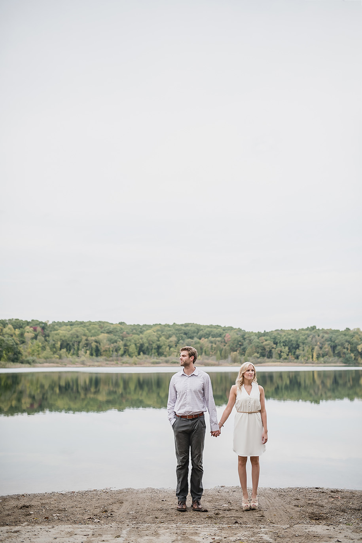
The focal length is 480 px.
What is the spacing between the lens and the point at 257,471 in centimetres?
587

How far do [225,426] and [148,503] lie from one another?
965 cm

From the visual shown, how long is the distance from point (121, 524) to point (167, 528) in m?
0.60

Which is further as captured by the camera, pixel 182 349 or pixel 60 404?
pixel 60 404

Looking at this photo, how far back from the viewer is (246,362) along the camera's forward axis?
601cm

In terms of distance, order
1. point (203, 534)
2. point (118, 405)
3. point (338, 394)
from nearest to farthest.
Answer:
1. point (203, 534)
2. point (118, 405)
3. point (338, 394)

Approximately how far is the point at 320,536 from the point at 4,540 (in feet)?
9.90

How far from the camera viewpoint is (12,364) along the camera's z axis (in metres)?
68.3

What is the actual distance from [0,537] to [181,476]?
2075 millimetres

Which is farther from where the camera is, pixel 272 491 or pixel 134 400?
pixel 134 400

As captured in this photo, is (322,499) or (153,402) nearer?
(322,499)

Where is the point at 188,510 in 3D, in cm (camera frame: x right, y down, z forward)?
(10, 291, 587)

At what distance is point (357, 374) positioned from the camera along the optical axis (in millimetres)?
53062

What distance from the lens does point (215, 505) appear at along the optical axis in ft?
20.2

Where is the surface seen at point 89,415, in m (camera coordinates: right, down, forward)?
(-3.47, 5.45, 18.25)

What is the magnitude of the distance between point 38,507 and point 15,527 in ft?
3.50

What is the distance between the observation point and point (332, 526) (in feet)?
16.7

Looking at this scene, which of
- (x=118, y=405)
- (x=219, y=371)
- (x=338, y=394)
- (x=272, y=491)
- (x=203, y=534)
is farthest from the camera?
(x=219, y=371)

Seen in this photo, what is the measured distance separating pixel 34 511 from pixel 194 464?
2057 mm

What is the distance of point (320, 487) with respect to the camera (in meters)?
7.67

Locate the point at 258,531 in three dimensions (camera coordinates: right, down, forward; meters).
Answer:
(0.79, 2.65, 4.90)

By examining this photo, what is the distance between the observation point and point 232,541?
4492 millimetres

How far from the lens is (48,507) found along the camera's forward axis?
611 centimetres
